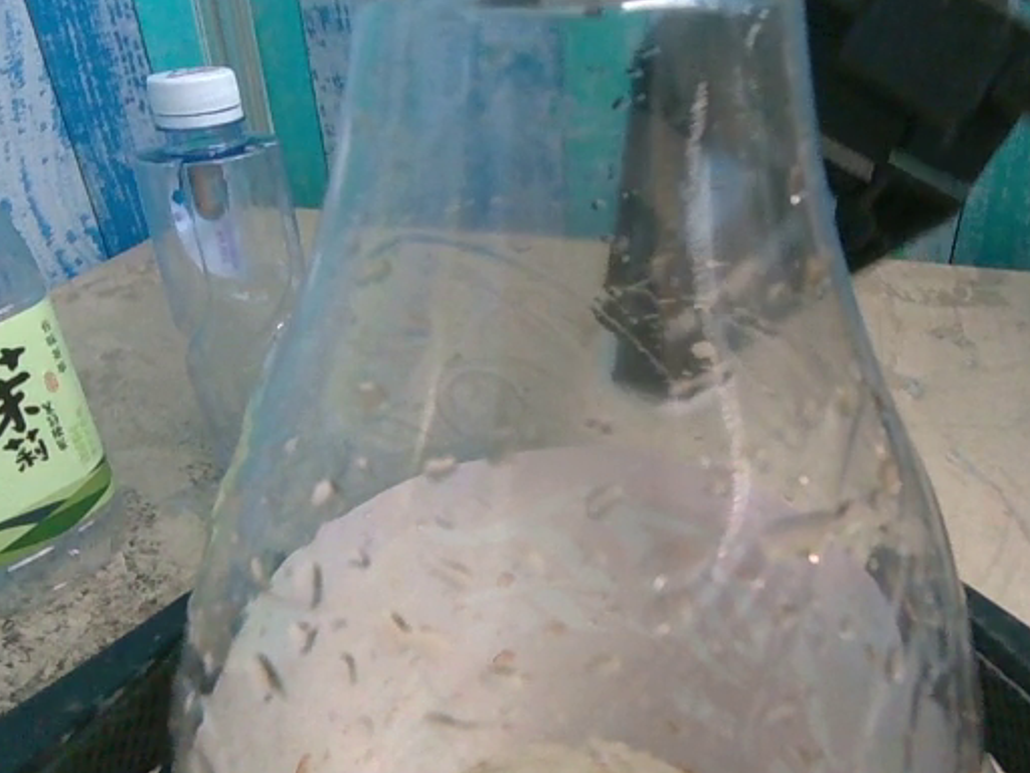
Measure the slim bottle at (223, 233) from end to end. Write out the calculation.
Physical span ~ 12.9 cm
Edges: (189, 68), (255, 384)
Apparent span = sqrt((255 - 189)**2 + (384 - 68)**2) = 323 px
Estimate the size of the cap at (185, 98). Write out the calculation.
Physical span ~ 3.2 cm
Edges: (150, 101), (240, 94)
Apparent span = sqrt((240 - 150)**2 + (101 - 94)**2) = 90 px
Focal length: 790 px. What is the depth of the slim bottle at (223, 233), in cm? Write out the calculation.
Depth = focal length * physical span / apparent span = 790 * 12.9 / 323 = 31.6 cm
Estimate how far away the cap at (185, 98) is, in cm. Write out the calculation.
Depth = focal length * physical span / apparent span = 790 * 3.2 / 90 = 28.1 cm
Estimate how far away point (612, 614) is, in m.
0.070
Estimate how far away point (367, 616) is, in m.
0.069
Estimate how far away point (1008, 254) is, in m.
0.620
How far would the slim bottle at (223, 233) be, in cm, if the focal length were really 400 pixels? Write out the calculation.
Depth = focal length * physical span / apparent span = 400 * 12.9 / 323 = 16.0 cm
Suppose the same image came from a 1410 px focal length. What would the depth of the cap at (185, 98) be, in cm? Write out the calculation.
Depth = focal length * physical span / apparent span = 1410 * 3.2 / 90 = 50.1 cm
